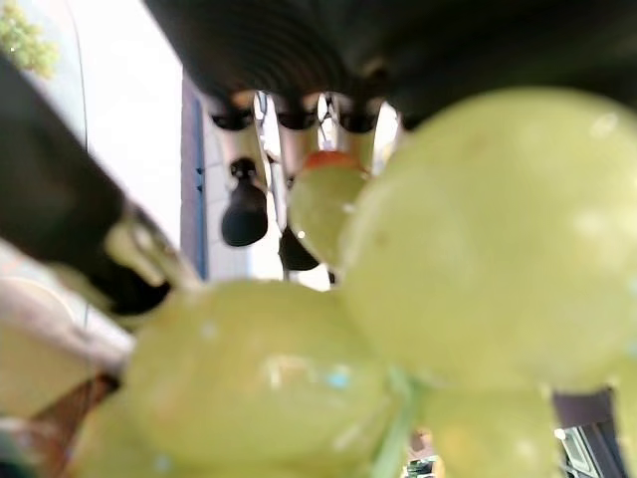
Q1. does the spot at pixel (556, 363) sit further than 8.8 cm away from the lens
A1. no

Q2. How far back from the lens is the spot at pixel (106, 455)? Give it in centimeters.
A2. I'd estimate 4.3 cm.

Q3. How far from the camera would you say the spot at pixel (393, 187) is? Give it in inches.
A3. Around 2.6 in.

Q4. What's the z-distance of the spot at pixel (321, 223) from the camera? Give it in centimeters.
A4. The depth is 9.0 cm.

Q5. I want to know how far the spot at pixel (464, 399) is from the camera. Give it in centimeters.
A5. Roughly 6.1 cm from the viewpoint.

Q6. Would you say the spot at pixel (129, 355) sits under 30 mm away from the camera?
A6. no

